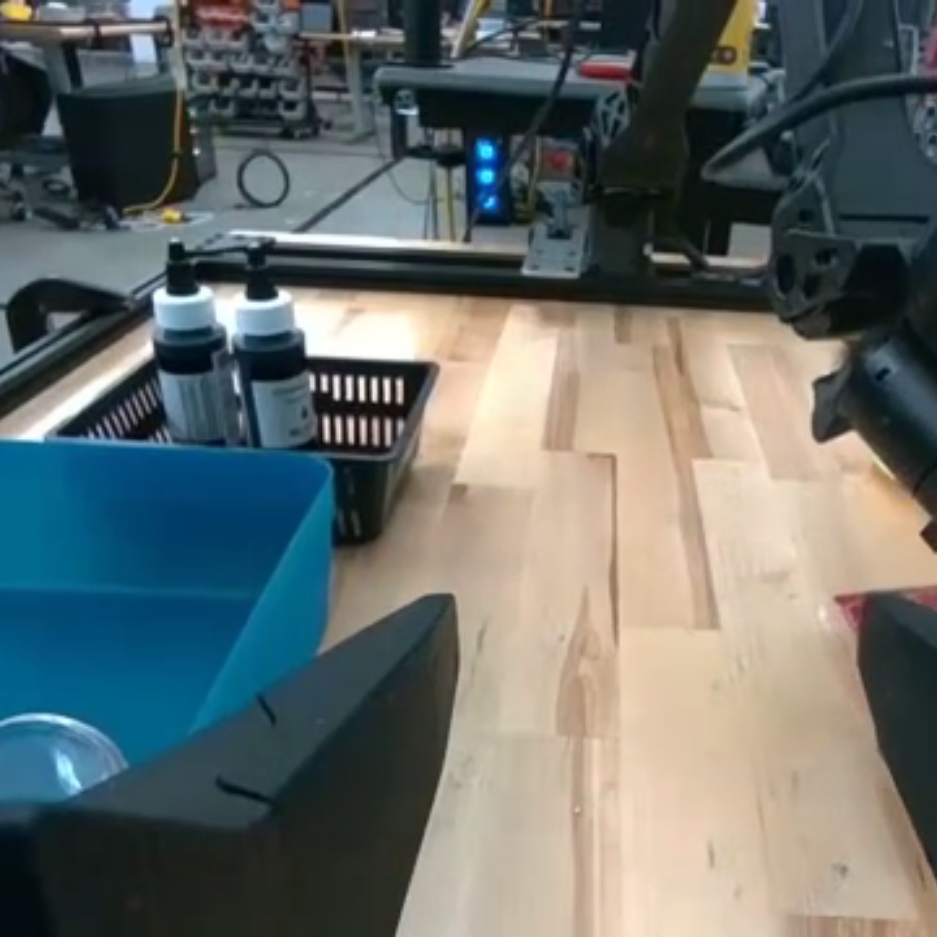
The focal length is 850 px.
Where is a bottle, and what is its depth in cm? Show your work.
Location: (191, 337)
Opposite edges: (155, 350), (227, 338)
Apparent size = √((227 − 155)² + (350 − 338)²) = 73 px
Physical size ≈ 3.3 cm
Depth = focal length × physical size ÷ apparent size = 850 × 3.3 ÷ 73 = 38.4 cm
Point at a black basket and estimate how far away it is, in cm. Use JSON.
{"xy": [368, 391], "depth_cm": 45.6}
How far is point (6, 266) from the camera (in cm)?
353.0
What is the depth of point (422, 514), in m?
0.422
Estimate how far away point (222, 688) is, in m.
0.222
